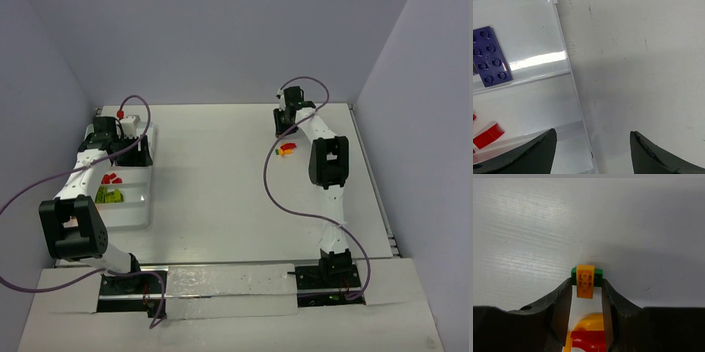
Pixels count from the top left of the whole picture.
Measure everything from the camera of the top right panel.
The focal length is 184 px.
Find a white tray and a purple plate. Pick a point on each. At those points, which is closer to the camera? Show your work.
White tray: at (573, 96), depth ≈ 25.0 cm
Purple plate: at (487, 56), depth ≈ 21.1 cm
Depths: 21.1 < 25.0
Answer: purple plate
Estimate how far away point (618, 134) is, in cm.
27.8
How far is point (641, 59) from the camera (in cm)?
25.9
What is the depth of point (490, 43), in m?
0.211
